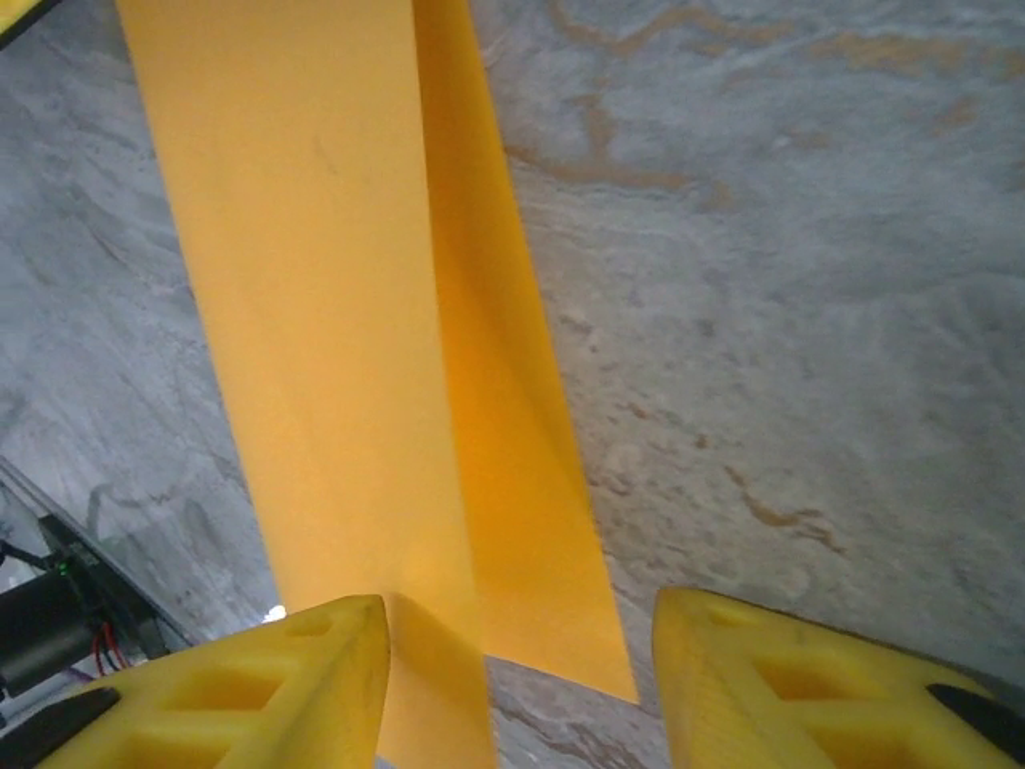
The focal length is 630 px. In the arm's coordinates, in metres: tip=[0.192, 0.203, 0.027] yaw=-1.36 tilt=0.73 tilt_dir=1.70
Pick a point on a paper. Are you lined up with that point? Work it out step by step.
Paper: at (289, 289)
Spot straight below the gripper: (583, 569)
Error right in the picture ≈ -0.077 m
Error up in the picture ≈ 0.037 m
Picture right, in the arm's axes = (cos(yaw), sin(yaw)) = (cos(-1.36), sin(-1.36)) = (0.209, -0.978)
Picture up, in the arm's axes = (-sin(yaw), cos(yaw)) = (0.978, 0.209)
Move = error right × picture right + error up × picture up = -0.077 × (0.209, -0.978) + 0.037 × (0.978, 0.209) = (0.020, 0.083) m
Goal = tip + move = (0.192, 0.203) + (0.020, 0.083) = (0.212, 0.286) m
Length of the move = √(0.020² + 0.083²) = 0.085 m
Lined up (within 0.02 m)? 0.085 ≥ 0.02, so no
